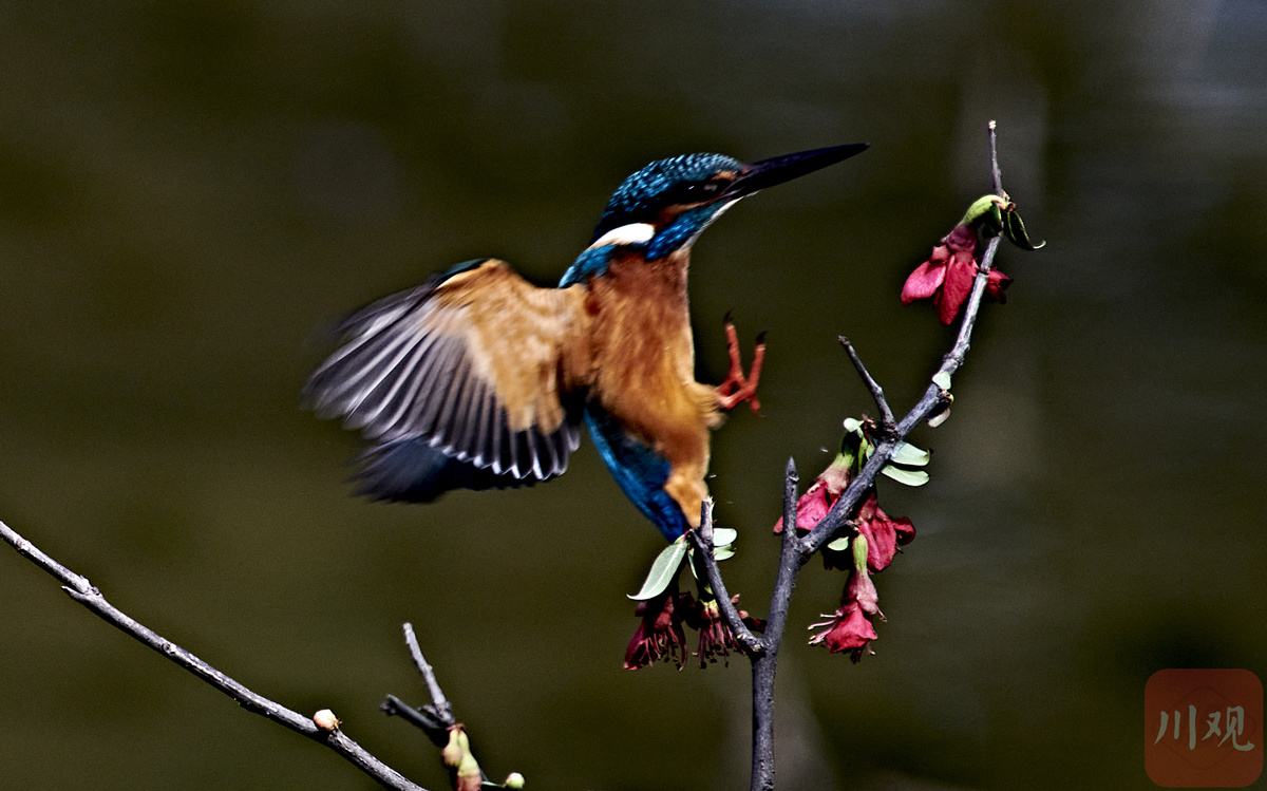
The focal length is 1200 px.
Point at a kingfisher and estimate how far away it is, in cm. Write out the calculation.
Location: (555, 356)
Edge pixels: (361, 455), (863, 147)
Size in the image = sqrt((863 - 361)^2 + (455 - 147)^2) = 589 px
True size: about 17.0 cm
Depth = focal length * true size / size in the image = 1200 * 17.0 / 589 = 34.6 cm
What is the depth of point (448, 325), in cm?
34.3
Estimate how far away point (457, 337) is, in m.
0.344
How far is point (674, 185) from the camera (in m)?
0.343
